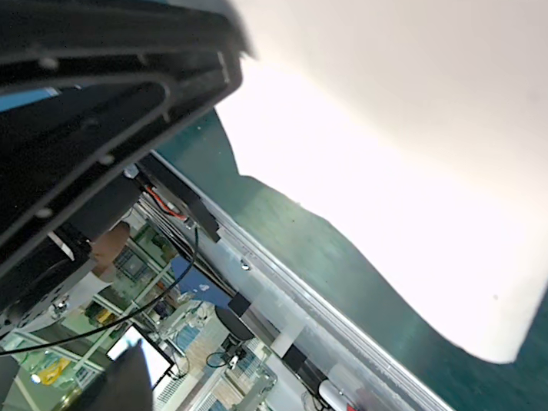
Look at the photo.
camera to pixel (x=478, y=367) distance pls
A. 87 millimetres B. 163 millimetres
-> B. 163 millimetres
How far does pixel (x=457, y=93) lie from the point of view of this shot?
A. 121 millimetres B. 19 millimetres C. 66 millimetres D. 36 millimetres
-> C. 66 millimetres
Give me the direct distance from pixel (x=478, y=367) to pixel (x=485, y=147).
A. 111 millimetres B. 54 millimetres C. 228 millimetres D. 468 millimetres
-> A. 111 millimetres
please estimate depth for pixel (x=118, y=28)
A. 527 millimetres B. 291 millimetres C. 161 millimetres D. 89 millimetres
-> D. 89 millimetres
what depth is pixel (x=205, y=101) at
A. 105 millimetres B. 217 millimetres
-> A. 105 millimetres
